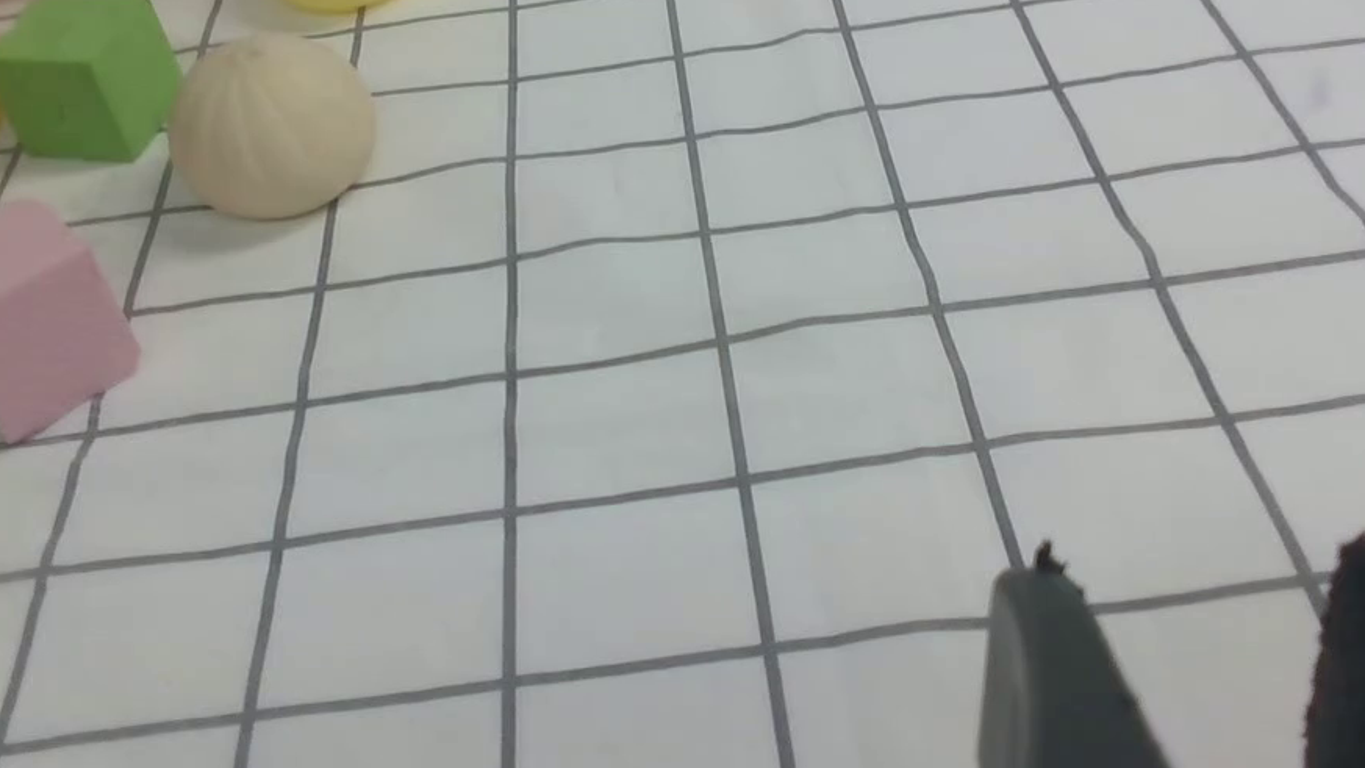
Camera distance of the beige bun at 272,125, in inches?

Approximately 13.8in

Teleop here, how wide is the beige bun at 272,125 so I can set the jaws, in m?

Approximately 0.052m

